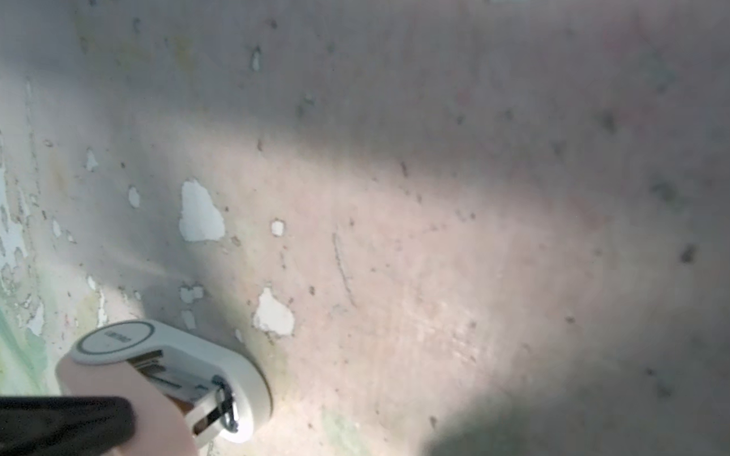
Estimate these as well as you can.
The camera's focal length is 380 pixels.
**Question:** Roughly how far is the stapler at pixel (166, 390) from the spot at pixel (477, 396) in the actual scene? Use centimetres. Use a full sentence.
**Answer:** A straight line from the stapler at pixel (166, 390) to the spot at pixel (477, 396) would be 9.1 cm long.

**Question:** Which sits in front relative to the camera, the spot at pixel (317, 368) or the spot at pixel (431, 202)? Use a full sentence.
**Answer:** In the depth comparison of the spot at pixel (317, 368) and the spot at pixel (431, 202), the closer one is the spot at pixel (431, 202).

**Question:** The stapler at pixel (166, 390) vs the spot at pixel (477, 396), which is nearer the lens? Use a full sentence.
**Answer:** Between the stapler at pixel (166, 390) and the spot at pixel (477, 396), the one that comes first in depth is the spot at pixel (477, 396).

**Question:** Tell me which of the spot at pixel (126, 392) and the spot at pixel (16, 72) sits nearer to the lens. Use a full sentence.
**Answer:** The spot at pixel (126, 392) and the spot at pixel (16, 72) differ in depth, and the closer of them is the spot at pixel (126, 392).

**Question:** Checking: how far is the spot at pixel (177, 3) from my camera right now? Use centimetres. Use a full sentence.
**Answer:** The estimated depth of the spot at pixel (177, 3) from the camera is 10.6 cm.

